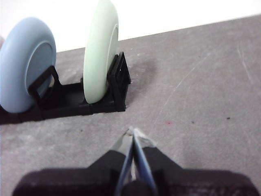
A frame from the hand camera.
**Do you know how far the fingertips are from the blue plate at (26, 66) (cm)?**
27.9

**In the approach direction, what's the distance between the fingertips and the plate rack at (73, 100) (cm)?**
28.1

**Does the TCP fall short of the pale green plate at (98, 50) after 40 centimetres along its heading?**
No

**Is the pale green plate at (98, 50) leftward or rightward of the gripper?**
left

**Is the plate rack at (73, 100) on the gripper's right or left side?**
left

